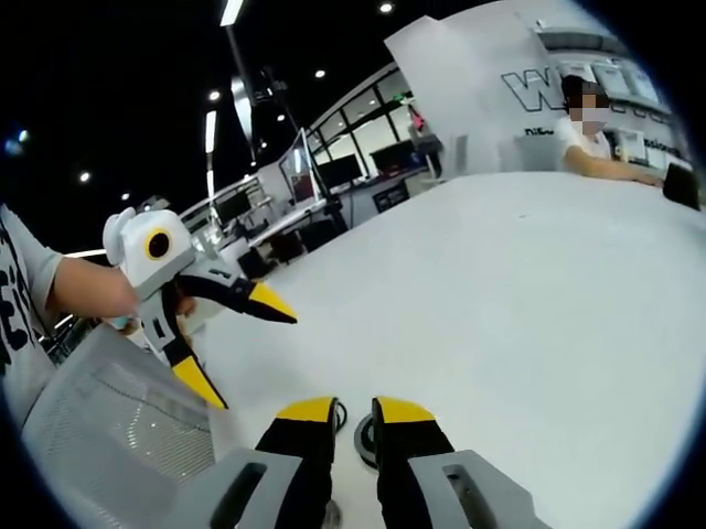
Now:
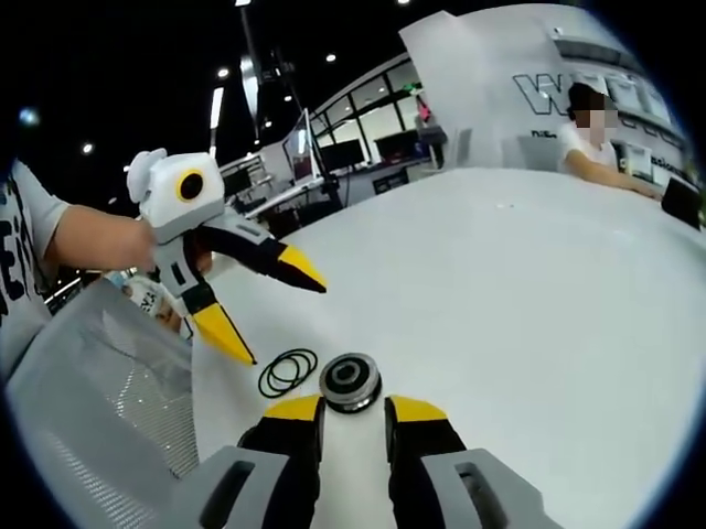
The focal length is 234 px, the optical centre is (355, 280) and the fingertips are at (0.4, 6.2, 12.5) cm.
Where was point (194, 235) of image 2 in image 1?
[174, 283]
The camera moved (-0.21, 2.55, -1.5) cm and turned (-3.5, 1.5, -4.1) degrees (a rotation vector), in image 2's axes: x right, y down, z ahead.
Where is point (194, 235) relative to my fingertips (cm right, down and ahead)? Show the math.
Match in image 1: (174, 283)
Lens distortion: too large to triangulate
Depth ≈ 17.5 cm
Right of the camera ≈ -14.7 cm
Down from the camera ≈ -4.2 cm
From the fingertips = (right, down, depth) - fingertips = (-14.7, -4.2, 17.5) - (0.4, 6.2, 12.5) = (-15.1, -10.4, 5.0) cm
Between the fingers? no
